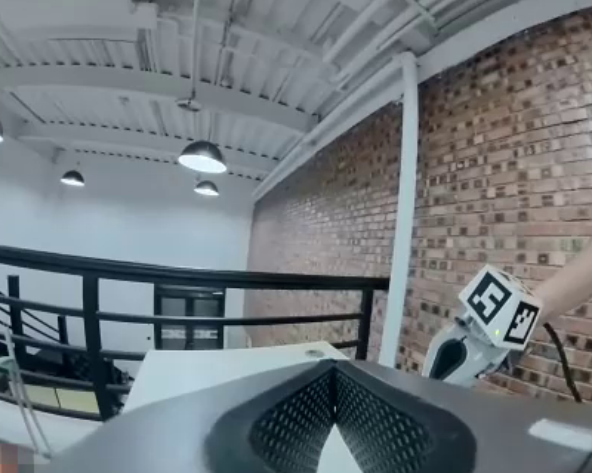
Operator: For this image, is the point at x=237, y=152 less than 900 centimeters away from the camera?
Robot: yes
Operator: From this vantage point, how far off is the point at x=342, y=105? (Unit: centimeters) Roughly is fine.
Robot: 199 centimeters
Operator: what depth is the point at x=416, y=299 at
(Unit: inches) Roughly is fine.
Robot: 45 inches
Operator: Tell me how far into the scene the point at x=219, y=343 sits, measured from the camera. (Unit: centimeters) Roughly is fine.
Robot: 629 centimeters
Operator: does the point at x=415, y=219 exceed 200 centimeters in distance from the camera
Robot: no
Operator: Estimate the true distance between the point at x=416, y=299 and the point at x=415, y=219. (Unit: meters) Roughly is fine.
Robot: 0.49 meters
